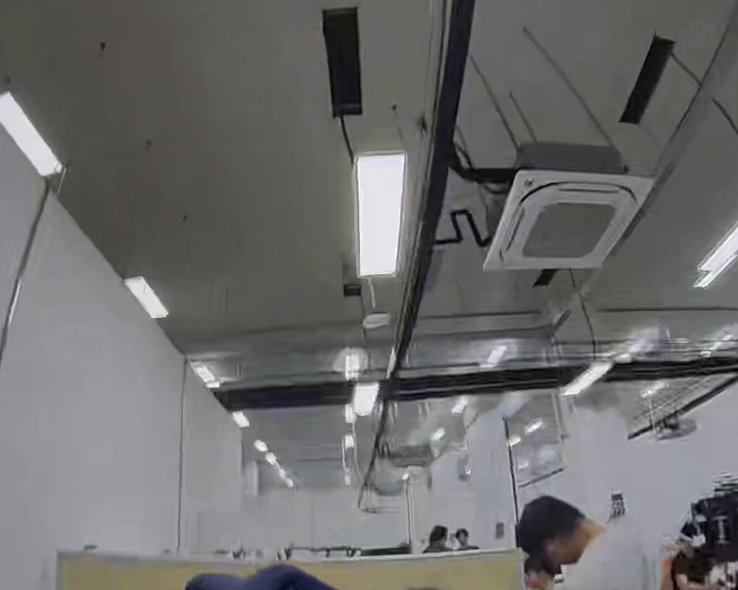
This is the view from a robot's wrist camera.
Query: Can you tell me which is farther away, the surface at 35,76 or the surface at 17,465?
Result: surface at 35,76
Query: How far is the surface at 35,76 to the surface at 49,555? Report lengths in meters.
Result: 4.15
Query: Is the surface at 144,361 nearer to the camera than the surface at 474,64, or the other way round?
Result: surface at 144,361
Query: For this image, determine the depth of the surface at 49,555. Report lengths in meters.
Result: 1.45
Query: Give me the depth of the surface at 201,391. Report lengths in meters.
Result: 4.31
